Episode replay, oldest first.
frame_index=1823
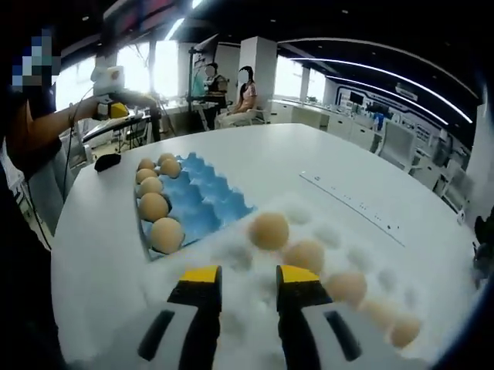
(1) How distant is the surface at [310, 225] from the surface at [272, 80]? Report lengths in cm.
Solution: 475.8
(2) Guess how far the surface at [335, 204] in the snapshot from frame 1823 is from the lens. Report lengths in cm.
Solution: 27.7
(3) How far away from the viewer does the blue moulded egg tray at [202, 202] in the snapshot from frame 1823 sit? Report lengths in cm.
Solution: 20.7
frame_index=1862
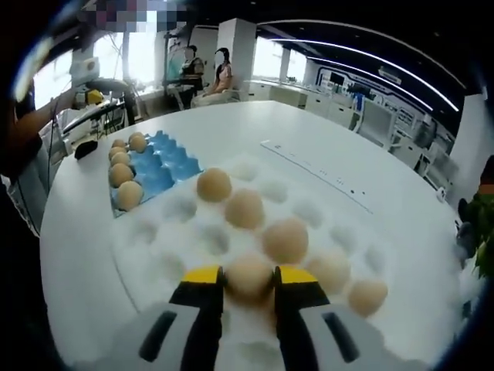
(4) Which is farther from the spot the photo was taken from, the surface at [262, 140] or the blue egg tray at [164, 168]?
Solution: surface at [262, 140]
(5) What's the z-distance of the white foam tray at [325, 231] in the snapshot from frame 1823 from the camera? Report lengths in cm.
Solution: 18.2
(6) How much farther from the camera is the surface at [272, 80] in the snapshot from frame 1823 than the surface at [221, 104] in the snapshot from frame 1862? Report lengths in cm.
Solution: 307.0
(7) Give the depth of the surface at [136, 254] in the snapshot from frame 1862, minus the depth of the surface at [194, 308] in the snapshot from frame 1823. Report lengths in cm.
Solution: 5.9
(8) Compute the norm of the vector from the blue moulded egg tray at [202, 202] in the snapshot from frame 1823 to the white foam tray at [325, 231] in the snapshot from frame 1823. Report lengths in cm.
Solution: 16.2
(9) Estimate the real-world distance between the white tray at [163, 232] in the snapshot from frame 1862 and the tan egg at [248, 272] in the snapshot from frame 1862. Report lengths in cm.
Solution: 9.6
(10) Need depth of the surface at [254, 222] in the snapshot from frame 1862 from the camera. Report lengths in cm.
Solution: 15.6
